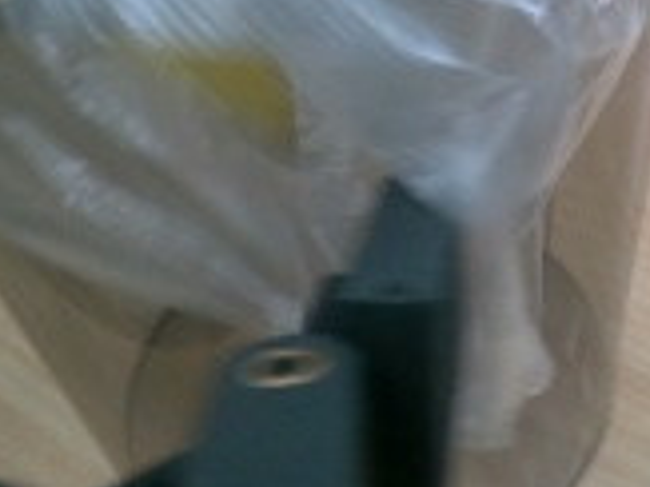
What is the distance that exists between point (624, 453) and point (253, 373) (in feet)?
0.592

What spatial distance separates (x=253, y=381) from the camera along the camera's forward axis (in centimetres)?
7.1

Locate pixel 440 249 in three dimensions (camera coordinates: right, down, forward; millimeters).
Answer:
(11, 1, 80)

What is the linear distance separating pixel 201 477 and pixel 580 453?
0.570 ft

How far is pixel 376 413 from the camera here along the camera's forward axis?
7.5cm

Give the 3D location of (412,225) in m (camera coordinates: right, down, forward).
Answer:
(0.009, -0.002, 0.085)

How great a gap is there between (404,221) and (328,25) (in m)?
0.023

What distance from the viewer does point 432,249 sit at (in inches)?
3.16

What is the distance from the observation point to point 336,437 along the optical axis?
62 mm

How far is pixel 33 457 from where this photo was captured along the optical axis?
0.866 feet

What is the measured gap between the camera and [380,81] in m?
0.093

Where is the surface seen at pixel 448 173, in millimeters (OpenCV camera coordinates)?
(14, -8, 94)

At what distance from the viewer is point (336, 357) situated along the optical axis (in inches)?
2.80

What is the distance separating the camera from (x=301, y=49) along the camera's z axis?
0.093m

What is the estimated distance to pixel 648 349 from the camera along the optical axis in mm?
248
